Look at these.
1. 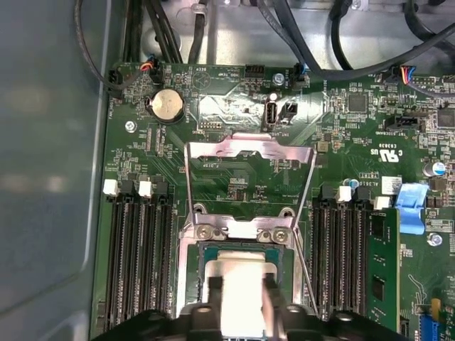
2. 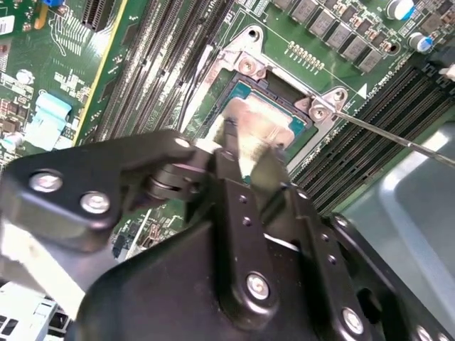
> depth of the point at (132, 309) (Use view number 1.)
The point at (132, 309) sits about 170 mm away.
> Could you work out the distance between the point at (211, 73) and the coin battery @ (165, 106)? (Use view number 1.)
About 37 mm.
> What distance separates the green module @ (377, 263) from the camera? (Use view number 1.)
I'd estimate 159 mm.
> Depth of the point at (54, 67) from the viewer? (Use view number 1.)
Roughly 130 mm.
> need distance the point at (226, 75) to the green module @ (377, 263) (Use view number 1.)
I get 147 mm.
